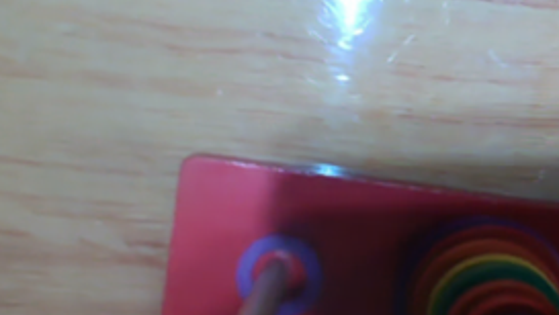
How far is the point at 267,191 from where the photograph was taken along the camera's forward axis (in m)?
0.27

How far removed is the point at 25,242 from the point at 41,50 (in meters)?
0.06

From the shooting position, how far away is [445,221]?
0.873ft

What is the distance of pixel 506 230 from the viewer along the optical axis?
0.26 m

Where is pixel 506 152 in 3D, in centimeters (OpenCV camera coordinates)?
(6.6, -0.1, 26.6)

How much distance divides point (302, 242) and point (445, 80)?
63 mm

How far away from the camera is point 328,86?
267mm

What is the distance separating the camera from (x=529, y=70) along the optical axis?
0.862ft

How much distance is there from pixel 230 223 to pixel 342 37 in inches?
2.48

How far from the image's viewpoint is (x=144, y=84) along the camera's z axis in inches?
10.67

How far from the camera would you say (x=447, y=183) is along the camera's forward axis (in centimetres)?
26.8

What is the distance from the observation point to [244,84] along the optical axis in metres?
0.27

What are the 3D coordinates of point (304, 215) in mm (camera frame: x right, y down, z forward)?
(7, 17, 269)

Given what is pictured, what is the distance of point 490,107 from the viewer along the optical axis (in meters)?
0.27

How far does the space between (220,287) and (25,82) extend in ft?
0.27

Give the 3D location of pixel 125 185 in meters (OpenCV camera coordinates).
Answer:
(-0.044, 0.008, 0.275)

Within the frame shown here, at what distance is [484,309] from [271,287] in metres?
0.06

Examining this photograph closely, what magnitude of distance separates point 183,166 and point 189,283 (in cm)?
3.4
